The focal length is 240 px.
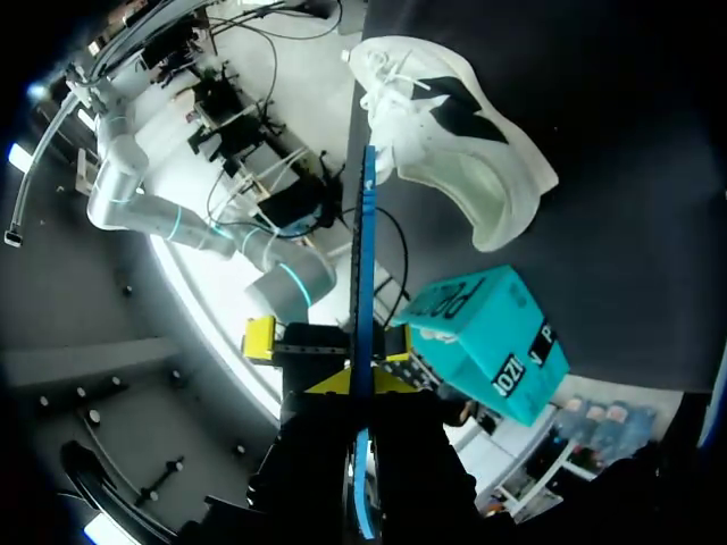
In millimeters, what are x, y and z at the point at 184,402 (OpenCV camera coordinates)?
(-2257, 1559, 2081)

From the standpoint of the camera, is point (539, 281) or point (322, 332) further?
point (539, 281)

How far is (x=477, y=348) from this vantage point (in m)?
0.315

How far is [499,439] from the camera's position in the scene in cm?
216.9

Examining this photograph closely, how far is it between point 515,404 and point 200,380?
352.4cm

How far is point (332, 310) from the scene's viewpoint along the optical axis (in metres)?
3.163

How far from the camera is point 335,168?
2.469 metres

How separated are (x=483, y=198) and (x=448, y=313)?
235 mm

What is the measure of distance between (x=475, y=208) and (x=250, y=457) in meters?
3.594

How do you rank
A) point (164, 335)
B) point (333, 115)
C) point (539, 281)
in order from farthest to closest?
1. point (164, 335)
2. point (333, 115)
3. point (539, 281)

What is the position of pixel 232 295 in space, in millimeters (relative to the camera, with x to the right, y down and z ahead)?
(-1876, 245, 3049)

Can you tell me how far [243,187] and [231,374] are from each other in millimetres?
2516

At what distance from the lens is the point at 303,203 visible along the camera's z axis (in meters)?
2.233

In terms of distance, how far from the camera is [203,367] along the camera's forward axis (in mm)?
2551

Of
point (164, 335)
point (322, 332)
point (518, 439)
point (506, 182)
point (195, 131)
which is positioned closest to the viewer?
point (506, 182)

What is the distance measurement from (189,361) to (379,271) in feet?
9.927

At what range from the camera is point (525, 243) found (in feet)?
0.947

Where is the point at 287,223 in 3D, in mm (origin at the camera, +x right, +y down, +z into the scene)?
(-711, -518, 2123)

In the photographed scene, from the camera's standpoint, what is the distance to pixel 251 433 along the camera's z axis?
2.539 metres

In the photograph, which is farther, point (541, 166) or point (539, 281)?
point (539, 281)

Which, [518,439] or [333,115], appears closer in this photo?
[333,115]

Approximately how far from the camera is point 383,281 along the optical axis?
10.969 ft

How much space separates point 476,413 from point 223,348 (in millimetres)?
3649
